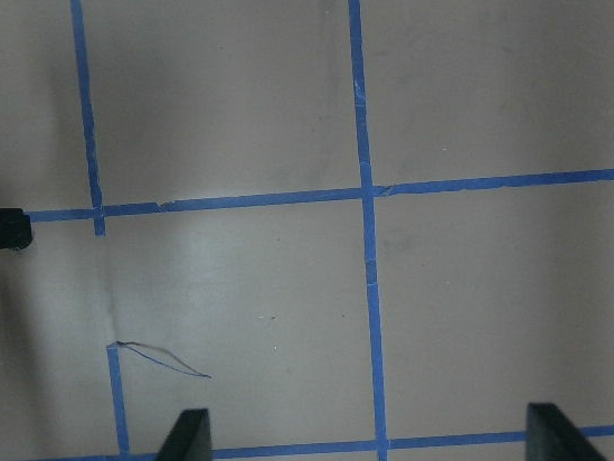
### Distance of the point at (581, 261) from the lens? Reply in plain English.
18.3 inches, roughly.

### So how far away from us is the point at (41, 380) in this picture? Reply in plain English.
It's roughly 19.8 inches from the lens.

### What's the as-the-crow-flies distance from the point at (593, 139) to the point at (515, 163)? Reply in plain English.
Around 2.8 inches, point to point.

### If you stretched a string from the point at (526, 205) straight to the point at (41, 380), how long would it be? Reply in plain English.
Straight line: 18.9 inches.

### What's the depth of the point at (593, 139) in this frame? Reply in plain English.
The camera is 17.8 inches from the point at (593, 139).

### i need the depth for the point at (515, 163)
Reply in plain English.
It's 18.0 inches away.

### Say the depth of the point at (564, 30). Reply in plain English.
It's about 17.4 inches away.

